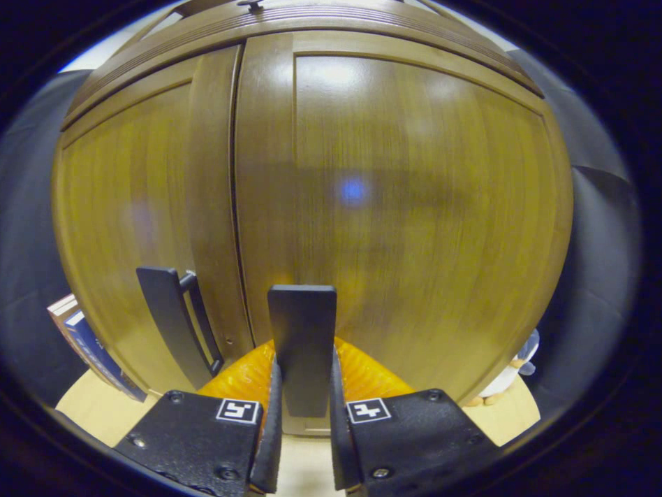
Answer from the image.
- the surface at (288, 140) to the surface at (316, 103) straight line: 1.2 in
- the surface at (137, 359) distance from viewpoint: 6.8 in
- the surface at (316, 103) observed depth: 3.9 in
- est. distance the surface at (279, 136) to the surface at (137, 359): 13.2 in
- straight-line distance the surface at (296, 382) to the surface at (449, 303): 4.7 in
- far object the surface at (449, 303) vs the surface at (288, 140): the surface at (449, 303)
